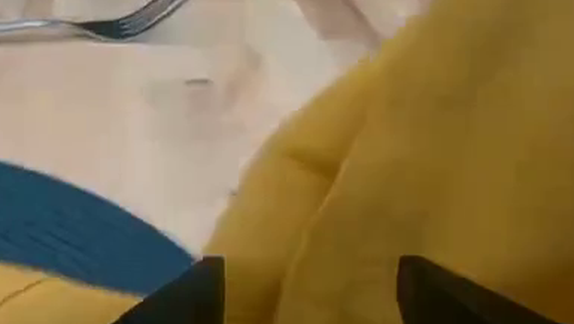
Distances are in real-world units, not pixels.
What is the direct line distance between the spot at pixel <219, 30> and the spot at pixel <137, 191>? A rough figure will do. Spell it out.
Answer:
One hundred sixty-nine millimetres
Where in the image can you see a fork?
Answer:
<11, 26>
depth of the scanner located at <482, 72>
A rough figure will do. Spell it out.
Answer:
Scanner not found
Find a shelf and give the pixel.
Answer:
Not in view
